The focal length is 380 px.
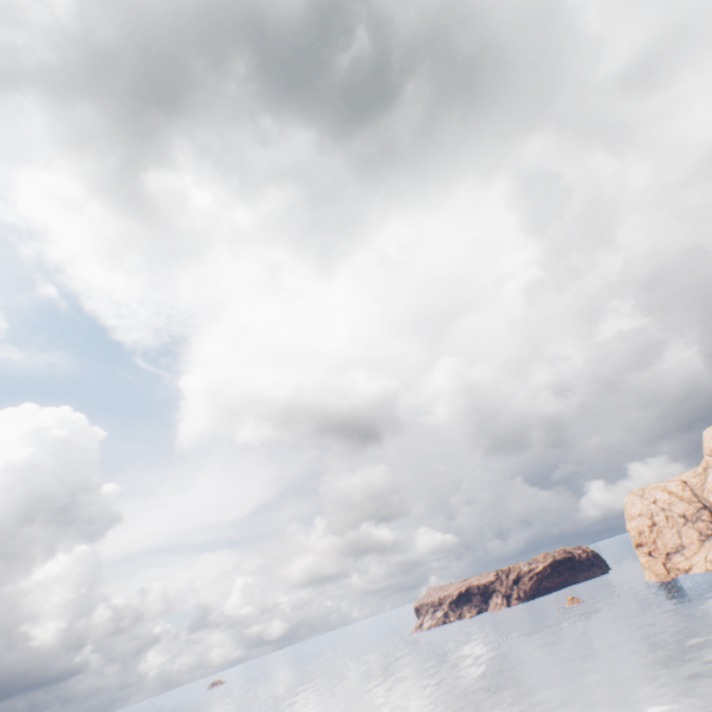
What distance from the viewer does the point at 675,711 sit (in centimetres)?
4934

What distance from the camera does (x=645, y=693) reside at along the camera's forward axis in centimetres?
5646

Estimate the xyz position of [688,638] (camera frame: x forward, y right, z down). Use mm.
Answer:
(70995, 62904, 52907)

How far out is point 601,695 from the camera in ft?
198

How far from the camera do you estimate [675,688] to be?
180ft

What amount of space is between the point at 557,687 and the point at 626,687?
13.4m

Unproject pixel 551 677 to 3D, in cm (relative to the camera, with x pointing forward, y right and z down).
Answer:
(7476, 3891, 6341)

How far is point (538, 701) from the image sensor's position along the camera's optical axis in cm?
6614

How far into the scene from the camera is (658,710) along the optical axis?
50.9 metres

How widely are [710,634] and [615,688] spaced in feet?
81.3

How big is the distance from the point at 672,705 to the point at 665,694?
4001 millimetres

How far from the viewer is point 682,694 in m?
52.7

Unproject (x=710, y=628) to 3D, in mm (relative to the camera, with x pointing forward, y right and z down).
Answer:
(72134, 68082, 51928)

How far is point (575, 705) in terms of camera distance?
60169 millimetres

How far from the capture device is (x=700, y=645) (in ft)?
218
